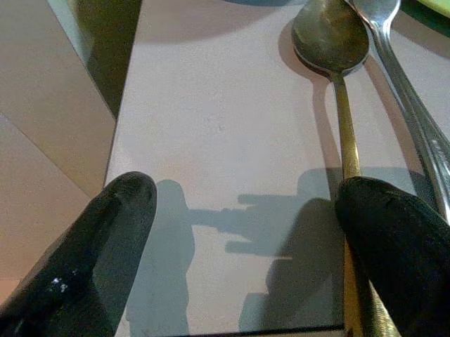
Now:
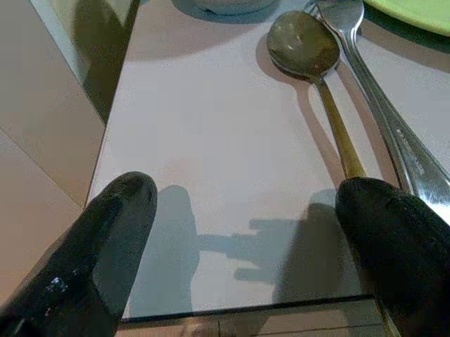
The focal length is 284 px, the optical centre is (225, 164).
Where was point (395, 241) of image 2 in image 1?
on the gripper
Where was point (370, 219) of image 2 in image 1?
on the gripper
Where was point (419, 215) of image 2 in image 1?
on the gripper
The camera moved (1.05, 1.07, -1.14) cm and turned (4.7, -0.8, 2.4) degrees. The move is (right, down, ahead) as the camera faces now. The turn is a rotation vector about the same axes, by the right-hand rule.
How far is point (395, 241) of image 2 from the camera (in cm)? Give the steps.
Match in image 1: it moves with the camera, so can't triangulate
Depth ≈ 6.9 cm
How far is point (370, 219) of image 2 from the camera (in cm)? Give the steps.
Match in image 1: it moves with the camera, so can't triangulate
Depth ≈ 8.0 cm
